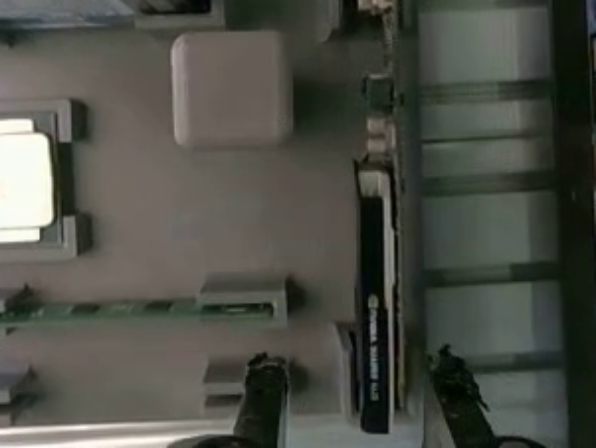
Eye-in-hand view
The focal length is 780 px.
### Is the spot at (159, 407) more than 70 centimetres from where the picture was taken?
No

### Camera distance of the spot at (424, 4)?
Maybe 32.8 centimetres.

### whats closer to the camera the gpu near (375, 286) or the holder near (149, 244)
That would be the gpu.

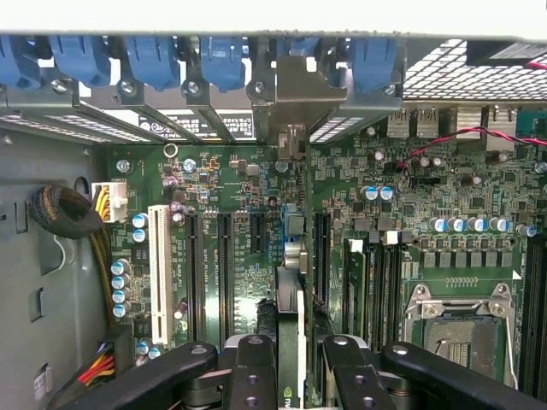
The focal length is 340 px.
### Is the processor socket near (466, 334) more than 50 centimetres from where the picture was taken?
No

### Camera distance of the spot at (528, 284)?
Maybe 22.5 centimetres.

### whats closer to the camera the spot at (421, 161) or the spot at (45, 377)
That would be the spot at (45, 377).

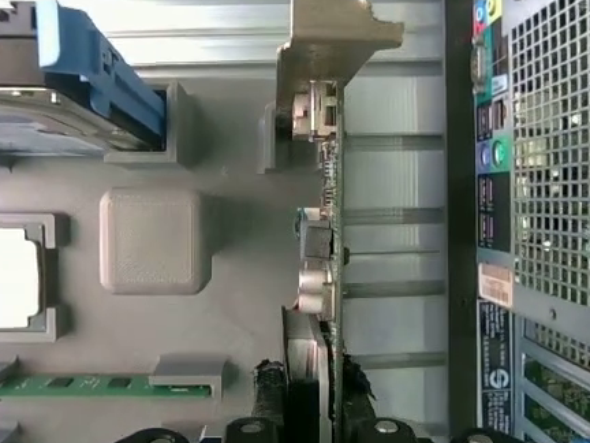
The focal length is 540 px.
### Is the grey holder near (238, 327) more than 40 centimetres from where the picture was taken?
No

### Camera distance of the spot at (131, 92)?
Maybe 18.9 centimetres.

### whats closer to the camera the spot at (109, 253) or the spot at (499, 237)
That would be the spot at (109, 253).

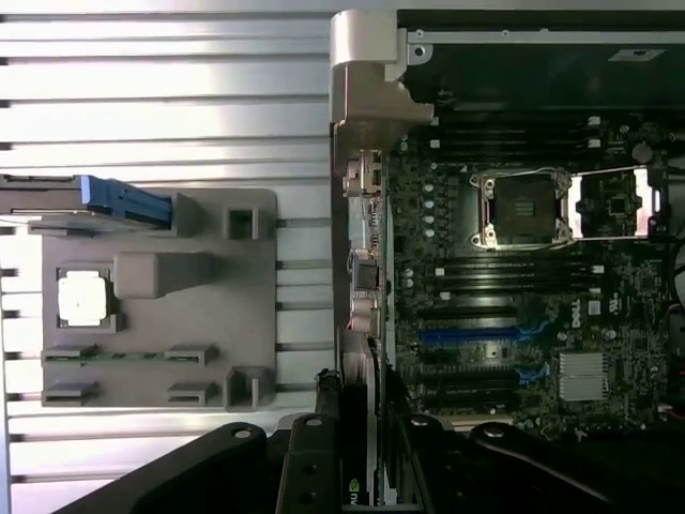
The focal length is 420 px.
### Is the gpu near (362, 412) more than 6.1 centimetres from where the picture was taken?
Yes

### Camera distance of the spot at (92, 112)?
Maybe 39.9 centimetres.

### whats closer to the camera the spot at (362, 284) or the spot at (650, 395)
That would be the spot at (362, 284).

